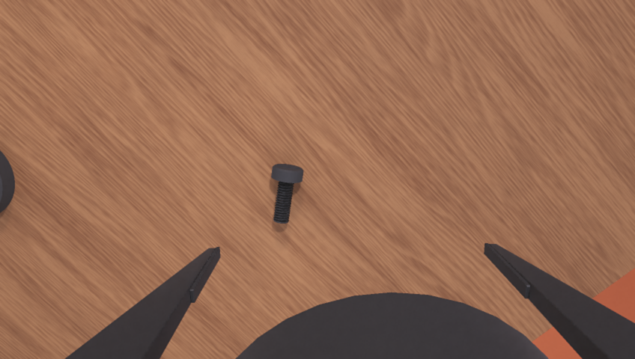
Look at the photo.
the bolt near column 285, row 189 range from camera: 40.3 cm
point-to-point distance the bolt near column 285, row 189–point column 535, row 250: 26.3 cm
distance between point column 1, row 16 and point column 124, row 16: 11.7 cm
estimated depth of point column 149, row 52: 39.9 cm
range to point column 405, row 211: 42.7 cm
